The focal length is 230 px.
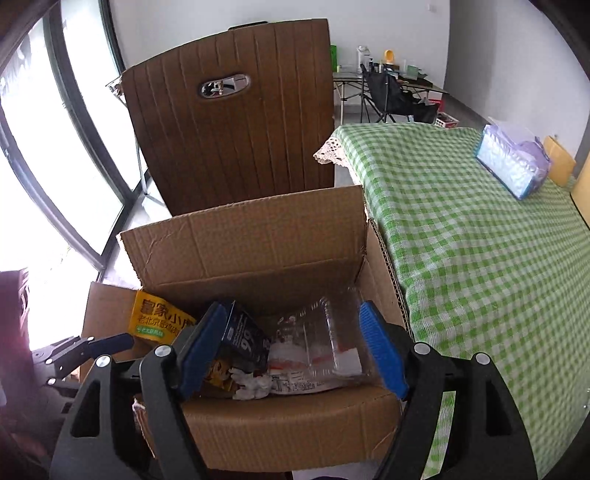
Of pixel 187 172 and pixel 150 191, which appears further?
pixel 150 191

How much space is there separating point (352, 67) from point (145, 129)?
1.955 metres

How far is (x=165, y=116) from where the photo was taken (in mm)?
316

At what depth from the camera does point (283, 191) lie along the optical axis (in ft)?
1.495

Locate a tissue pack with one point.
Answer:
(512, 166)

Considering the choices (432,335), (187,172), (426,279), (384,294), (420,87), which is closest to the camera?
(432,335)

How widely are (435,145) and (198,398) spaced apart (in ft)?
1.764

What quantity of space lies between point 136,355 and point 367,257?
306 mm

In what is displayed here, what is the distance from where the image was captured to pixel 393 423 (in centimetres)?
15.2

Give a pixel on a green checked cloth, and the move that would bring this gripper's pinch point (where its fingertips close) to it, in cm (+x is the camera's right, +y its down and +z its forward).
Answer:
(479,251), offset (16.1, -3.1, 2.0)

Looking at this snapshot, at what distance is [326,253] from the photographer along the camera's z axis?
9.72 inches

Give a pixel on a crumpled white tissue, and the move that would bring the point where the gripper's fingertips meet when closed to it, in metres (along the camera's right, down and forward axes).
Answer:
[250,386], offset (-0.070, 0.193, 0.185)

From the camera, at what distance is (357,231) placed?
23.7 cm

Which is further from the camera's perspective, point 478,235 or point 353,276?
point 353,276

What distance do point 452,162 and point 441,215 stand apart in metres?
0.113

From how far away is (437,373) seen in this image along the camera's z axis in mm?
57

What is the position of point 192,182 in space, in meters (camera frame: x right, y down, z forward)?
(-0.203, -0.123, 0.412)

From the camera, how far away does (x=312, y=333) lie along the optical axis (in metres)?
0.303

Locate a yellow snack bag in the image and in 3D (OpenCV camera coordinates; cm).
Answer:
(158,319), at (-17.0, 9.4, 23.9)

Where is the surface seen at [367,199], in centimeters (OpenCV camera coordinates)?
(7.2, -4.4, 21.1)

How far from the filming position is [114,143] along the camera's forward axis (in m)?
1.187

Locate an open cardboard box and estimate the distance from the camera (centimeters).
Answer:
[258,243], 23.9 centimeters

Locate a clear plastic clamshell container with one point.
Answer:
(332, 339)
